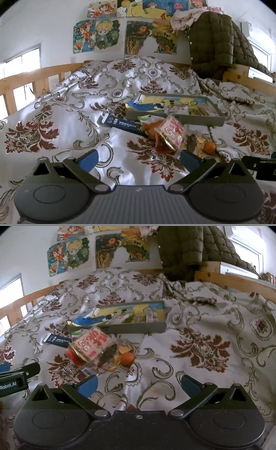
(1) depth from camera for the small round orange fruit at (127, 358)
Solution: 29.1 cm.
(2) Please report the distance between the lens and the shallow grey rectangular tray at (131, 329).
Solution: 38.9 cm.
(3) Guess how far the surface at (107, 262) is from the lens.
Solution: 104.0 cm.
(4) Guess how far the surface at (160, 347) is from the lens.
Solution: 32.3 cm.
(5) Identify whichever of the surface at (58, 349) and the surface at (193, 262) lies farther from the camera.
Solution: The surface at (193, 262).
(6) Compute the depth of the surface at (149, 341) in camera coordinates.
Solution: 34.7 cm.
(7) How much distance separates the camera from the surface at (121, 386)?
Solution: 23.5 cm.
